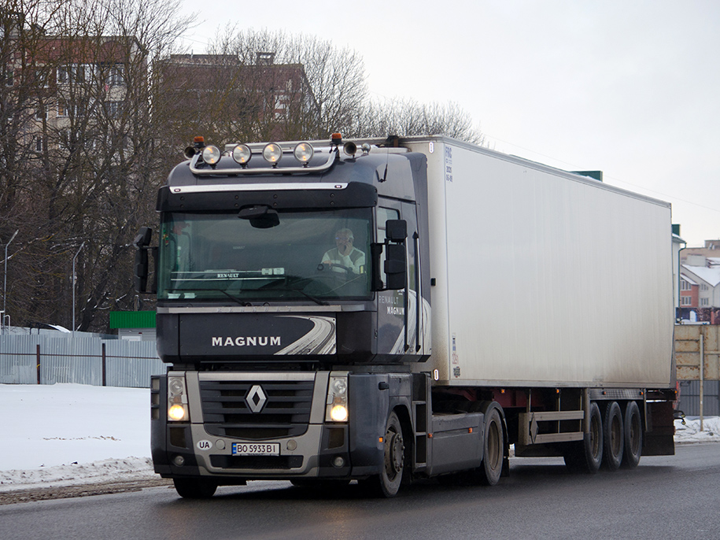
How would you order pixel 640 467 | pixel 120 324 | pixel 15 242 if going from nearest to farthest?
pixel 640 467 < pixel 15 242 < pixel 120 324

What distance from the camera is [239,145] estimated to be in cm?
1142

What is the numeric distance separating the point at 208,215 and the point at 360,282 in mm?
1541

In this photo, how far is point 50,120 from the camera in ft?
147

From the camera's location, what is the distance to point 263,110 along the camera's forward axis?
52350 mm

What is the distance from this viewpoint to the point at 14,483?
42.7 feet

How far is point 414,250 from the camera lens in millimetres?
12074

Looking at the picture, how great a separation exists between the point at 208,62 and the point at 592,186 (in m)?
40.4

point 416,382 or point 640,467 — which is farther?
point 640,467

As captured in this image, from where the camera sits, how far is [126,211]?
45.3 metres

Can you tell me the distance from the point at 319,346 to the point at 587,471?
7.34 meters

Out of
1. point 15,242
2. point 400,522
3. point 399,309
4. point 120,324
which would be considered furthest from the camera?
point 120,324

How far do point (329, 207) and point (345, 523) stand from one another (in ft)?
9.69

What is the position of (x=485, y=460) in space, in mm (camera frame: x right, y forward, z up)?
(1433, 13829, -2172)

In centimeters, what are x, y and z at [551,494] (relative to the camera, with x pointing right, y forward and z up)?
(202, 1283, -237)

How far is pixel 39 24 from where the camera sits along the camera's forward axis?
41059 mm

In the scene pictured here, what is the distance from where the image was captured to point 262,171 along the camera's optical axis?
36.8 feet

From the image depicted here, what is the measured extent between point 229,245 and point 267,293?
58cm

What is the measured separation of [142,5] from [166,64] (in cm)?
254

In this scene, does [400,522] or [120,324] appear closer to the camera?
[400,522]

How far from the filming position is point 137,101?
44888 mm

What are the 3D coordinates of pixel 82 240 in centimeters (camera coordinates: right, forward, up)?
(-1031, 4500, 110)

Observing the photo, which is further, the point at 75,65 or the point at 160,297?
the point at 75,65
